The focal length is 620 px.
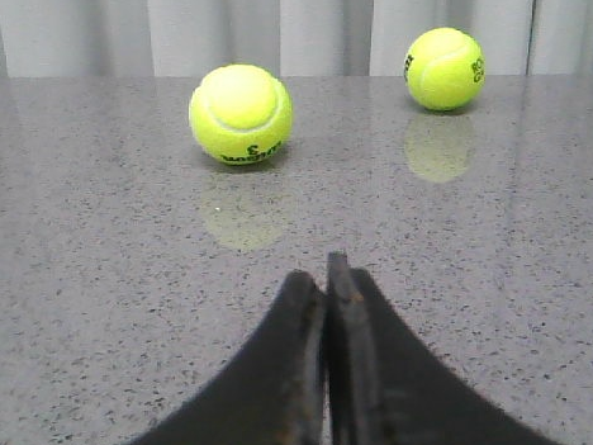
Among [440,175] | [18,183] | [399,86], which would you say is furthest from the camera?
[399,86]

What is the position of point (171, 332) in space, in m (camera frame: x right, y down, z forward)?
(-0.053, 0.046, 0.272)

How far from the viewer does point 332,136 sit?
491 millimetres

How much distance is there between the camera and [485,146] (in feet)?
1.483

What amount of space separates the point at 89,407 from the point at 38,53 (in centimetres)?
53.1

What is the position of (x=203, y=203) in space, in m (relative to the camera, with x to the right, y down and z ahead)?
(-0.058, -0.012, 0.390)

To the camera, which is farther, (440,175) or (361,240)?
(440,175)

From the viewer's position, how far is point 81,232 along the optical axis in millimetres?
363

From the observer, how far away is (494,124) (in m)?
0.494

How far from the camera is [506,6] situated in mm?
603

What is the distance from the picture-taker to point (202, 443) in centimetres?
6.6

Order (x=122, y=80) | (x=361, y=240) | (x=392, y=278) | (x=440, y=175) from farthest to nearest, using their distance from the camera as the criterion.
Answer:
(x=122, y=80) → (x=440, y=175) → (x=361, y=240) → (x=392, y=278)

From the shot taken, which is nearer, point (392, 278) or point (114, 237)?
point (392, 278)

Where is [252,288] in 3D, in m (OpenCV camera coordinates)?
(-0.021, 0.031, 0.299)

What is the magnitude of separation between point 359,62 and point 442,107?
16.3cm

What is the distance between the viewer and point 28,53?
663 millimetres

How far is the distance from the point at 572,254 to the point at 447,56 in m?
0.237

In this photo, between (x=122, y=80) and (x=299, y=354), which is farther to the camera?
(x=122, y=80)

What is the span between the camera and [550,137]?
460 millimetres

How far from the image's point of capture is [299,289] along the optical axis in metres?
0.111

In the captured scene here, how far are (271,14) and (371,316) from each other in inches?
22.83

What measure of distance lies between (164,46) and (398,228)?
1.336 feet

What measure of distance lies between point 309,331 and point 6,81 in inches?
28.21
